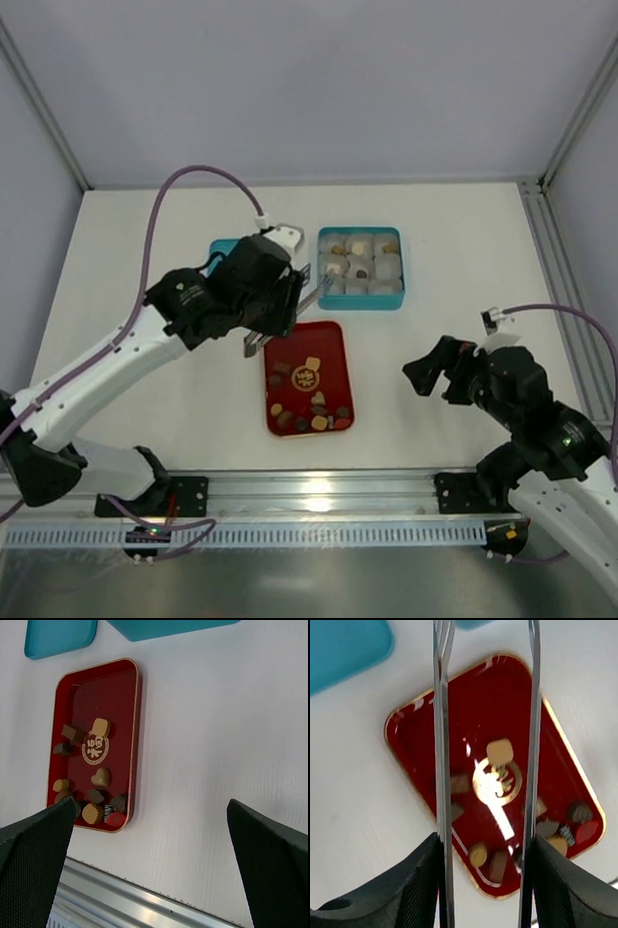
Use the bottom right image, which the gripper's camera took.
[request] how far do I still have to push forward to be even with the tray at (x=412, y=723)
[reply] 211 mm
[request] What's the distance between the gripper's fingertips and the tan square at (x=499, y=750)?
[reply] 223 mm
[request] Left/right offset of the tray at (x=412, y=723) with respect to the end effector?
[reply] Left 82 mm
